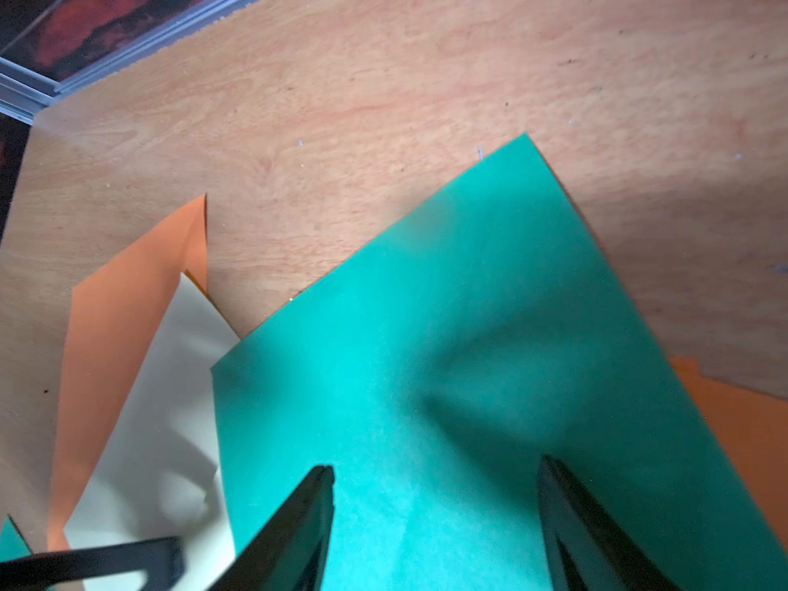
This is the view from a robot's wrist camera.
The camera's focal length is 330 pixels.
To remove the part of the orange paper at [121, 298] from the shot by discarding one half, right or left, which half goes?
Left.
Which thirds line could the orange paper at [121, 298] reach without crossing the centre of the frame: right or left?
Left.
